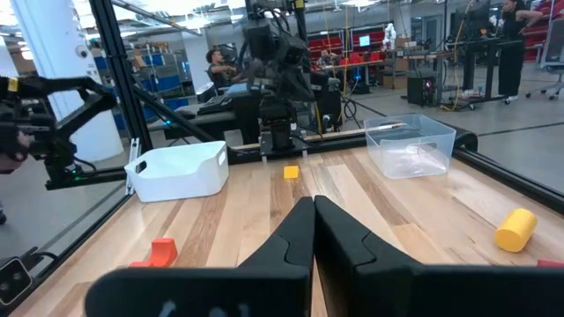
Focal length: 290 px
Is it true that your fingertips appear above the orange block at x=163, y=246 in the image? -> yes
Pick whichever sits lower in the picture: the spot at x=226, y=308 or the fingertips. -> the spot at x=226, y=308
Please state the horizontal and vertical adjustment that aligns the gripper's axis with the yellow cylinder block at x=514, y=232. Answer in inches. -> right 10.0, down 5.4
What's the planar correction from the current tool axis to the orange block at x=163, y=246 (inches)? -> left 7.2, down 7.7
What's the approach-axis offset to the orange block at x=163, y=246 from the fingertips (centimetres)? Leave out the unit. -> 23.0
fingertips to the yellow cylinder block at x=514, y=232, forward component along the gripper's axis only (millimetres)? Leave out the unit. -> 182
